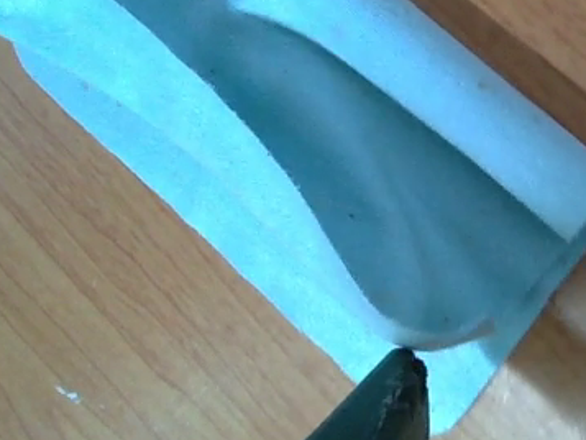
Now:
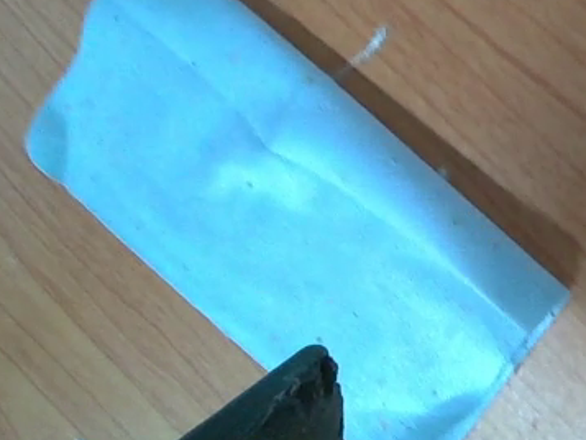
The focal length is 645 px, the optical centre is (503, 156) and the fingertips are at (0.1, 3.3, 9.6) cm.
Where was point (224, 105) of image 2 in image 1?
out of view
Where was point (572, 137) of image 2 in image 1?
out of view
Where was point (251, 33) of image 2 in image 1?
out of view
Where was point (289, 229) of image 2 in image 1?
[272, 110]
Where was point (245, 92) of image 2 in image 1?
out of view
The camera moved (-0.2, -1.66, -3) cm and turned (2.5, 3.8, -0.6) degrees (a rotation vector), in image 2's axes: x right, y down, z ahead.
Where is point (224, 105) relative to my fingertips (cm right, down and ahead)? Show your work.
In image 1: out of view, so can't triangulate
Estimated depth ≈ 15.1 cm
Right of the camera = (x − centre x) × depth ÷ focal length = (224 − 503) × 15.1 ÷ 645 = -6.5 cm
Down from the camera = (y − centre y) × depth ÷ focal length = (105 − 156) × 15.1 ÷ 645 = -1.2 cm
Offset = (right, down, depth) − fingertips = (-6.5, -1.2, 15.1) − (0.1, 3.3, 9.6) = (-6.6, -4.5, 5.5) cm
Would closing now pinch that exact spot? no
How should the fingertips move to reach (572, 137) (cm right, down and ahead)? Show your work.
In image 1: out of view, so can't triangulate
Estimated depth ≈ 12.6 cm
Right of the camera = (x − centre x) × depth ÷ focal length = (572 − 503) × 12.6 ÷ 645 = 1.3 cm
Down from the camera = (y − centre y) × depth ÷ focal length = (137 − 156) × 12.6 ÷ 645 = -0.4 cm
Offset = (right, down, depth) − fingertips = (1.3, -0.4, 12.6) − (0.1, 3.3, 9.6) = (1.2, -3.7, 3.0) cm
Would closing now pinch that exact spot? no
